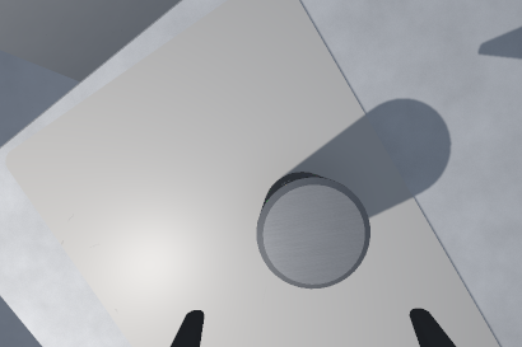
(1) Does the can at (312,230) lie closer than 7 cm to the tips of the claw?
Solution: no
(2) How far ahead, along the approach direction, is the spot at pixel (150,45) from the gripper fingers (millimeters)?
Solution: 275 mm along the approach axis.
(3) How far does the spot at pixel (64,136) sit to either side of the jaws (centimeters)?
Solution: For the spot at pixel (64,136): 18.9 cm to the left.
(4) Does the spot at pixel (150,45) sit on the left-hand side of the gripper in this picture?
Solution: yes
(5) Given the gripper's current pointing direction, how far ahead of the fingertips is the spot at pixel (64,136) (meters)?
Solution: Roughly 0.243 m.
